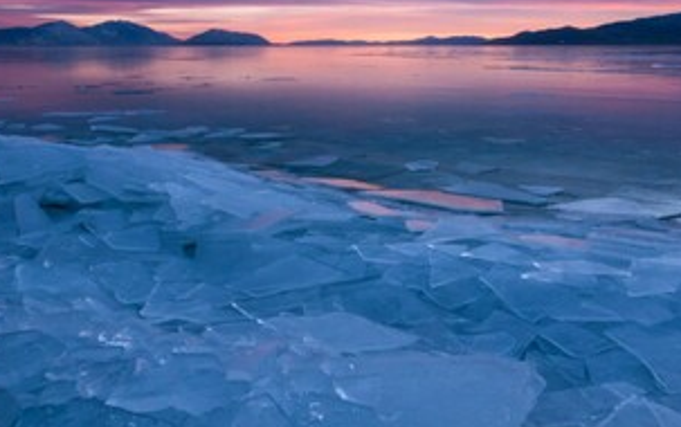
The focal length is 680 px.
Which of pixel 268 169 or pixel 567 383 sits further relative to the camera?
pixel 268 169

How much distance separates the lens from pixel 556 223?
4.52m

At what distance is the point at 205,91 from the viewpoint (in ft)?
53.1

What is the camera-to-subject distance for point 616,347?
8.89ft

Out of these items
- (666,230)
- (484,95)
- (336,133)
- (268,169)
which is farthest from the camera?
(484,95)

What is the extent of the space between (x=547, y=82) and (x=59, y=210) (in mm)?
15819

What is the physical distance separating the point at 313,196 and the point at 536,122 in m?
5.56

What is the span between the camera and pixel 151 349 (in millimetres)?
2447

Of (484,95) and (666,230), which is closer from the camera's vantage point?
(666,230)

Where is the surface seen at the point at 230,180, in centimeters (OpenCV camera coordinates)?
(-84, -27, 538)

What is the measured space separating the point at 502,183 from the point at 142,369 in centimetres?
425

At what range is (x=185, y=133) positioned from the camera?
9334 mm

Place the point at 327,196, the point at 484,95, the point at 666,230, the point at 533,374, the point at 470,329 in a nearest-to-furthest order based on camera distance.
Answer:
the point at 533,374 < the point at 470,329 < the point at 666,230 < the point at 327,196 < the point at 484,95

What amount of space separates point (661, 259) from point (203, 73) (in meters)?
22.8

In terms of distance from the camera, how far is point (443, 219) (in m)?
4.50

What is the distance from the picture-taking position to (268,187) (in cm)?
540

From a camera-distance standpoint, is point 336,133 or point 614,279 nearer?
point 614,279

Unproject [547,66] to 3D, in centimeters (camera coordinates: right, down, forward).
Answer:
(898, -638, 2832)

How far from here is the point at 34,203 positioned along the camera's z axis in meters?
4.62

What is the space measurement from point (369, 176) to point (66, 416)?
4507mm

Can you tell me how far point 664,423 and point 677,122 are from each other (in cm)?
858

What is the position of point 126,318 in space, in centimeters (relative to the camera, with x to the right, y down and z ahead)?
(-83, 41, 281)

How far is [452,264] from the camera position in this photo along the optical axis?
3.44 m
